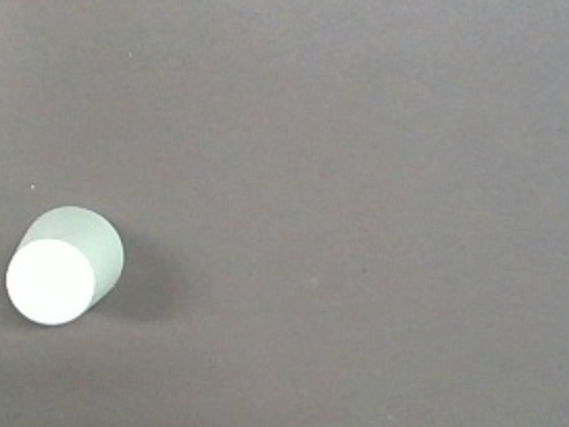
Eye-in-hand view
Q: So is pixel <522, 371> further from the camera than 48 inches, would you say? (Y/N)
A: N.
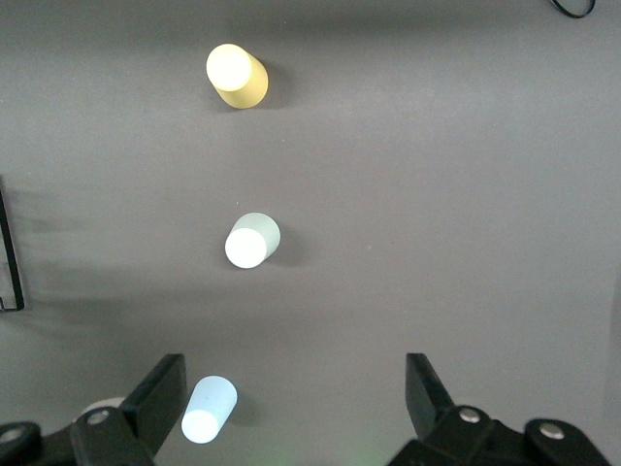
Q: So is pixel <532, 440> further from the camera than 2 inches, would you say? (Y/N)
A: Y.
